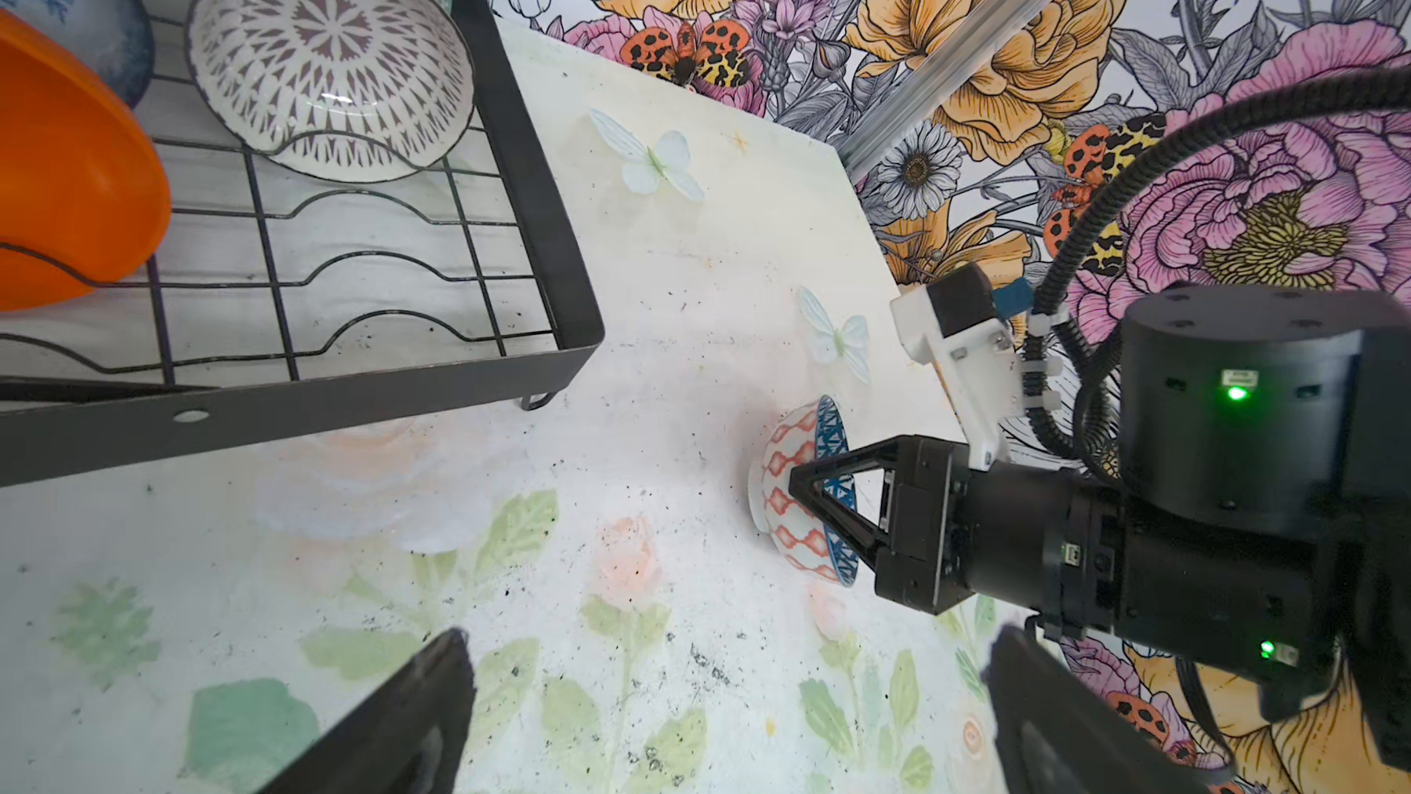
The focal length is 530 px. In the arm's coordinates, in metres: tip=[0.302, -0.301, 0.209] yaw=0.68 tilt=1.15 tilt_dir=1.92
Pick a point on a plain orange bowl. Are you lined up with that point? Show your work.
Plain orange bowl: pixel (112, 194)
Going straight down, the gripper lands at: (468, 701)
Gap right in the image ≈ -0.171 m
Gap up in the image ≈ 0.145 m
Image right, in the arm's axes = (cos(yaw), sin(yaw)) = (cos(0.68), sin(0.68)) = (0.778, 0.629)
Image up, in the arm's axes = (-sin(yaw), cos(yaw)) = (-0.629, 0.778)
Move = gap right · image right + gap up · image up = -0.171 · (0.778, 0.629) + 0.145 · (-0.629, 0.778) = (-0.224, 0.005) m
New position = tip + move = (0.302, -0.301) + (-0.224, 0.005) = (0.078, -0.296) m
Distance to move = √((-0.224)² + 0.005²) = 0.224 m
Lined up (within 0.02 m)? 0.224 ≥ 0.02, so no
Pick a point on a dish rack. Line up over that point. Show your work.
Dish rack: pixel (321, 305)
Going straight down, the gripper lands at: (468, 701)
Gap right in the image ≈ -0.107 m
Gap up in the image ≈ 0.148 m
Image right, in the arm's axes = (cos(yaw), sin(yaw)) = (cos(0.68), sin(0.68)) = (0.778, 0.629)
Image up, in the arm's axes = (-sin(yaw), cos(yaw)) = (-0.629, 0.778)
Move = gap right · image right + gap up · image up = -0.107 · (0.778, 0.629) + 0.148 · (-0.629, 0.778) = (-0.176, 0.048) m
New position = tip + move = (0.302, -0.301) + (-0.176, 0.048) = (0.126, -0.253) m
Distance to move = √((-0.176)² + 0.048²) = 0.182 m
Lined up already (within 0.02 m)? 0.182 ≥ 0.02, so no
